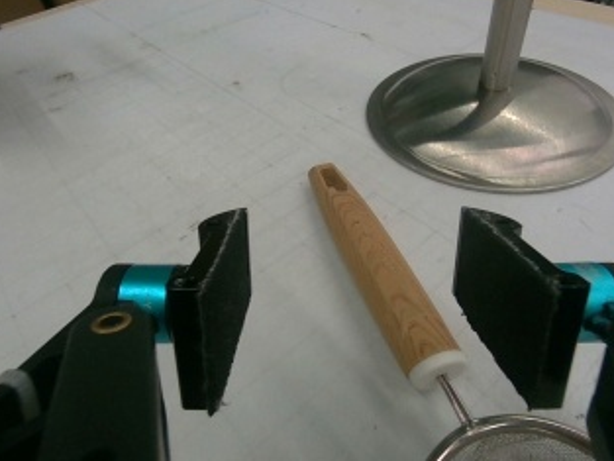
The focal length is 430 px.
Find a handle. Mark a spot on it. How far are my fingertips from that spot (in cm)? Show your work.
Where the fingertips would meet: pixel (343, 250), depth ≈ 11.2 cm
Handle: pixel (418, 336), depth ≈ 14.3 cm
Forward = object depth - fingertip depth = 14.3 - 11.2 = 3.1 cm
Right of the fingertips ≈ 2.8 cm
Down from the fingertips ≈ 3.1 cm
Total distance = √(forward² + right² + down²) = √(3.1² + 2.8² + 3.1²) = 5.2 cm
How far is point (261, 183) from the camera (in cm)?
23.4
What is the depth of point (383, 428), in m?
0.140
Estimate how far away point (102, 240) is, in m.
0.216
